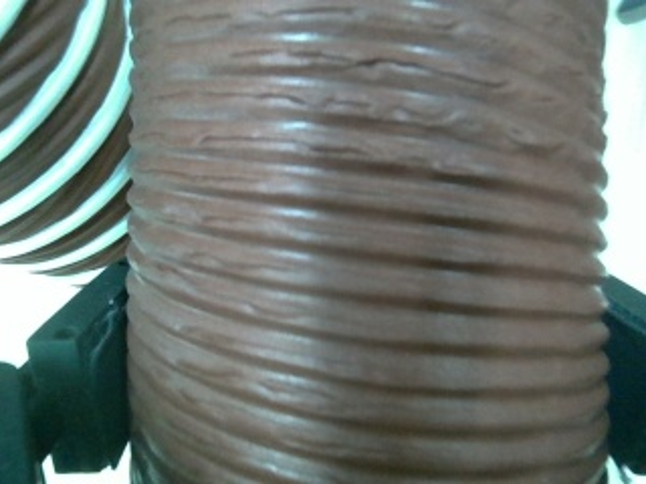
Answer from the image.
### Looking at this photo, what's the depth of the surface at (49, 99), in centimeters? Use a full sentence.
In camera coordinates, the surface at (49, 99) has a depth of 8.2 centimeters.

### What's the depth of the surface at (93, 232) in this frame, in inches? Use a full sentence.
The surface at (93, 232) has a depth from the camera of 4.5 inches.

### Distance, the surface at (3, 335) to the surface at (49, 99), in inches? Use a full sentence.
The 3D distance between the surface at (3, 335) and the surface at (49, 99) comes to 5.7 inches.

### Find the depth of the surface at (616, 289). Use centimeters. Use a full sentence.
From the lens, the surface at (616, 289) is about 7.3 centimeters away.

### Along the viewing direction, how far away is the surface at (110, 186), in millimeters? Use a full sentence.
The z-distance from the camera to the surface at (110, 186) is 107 millimeters.

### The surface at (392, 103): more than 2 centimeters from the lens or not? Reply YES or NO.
YES

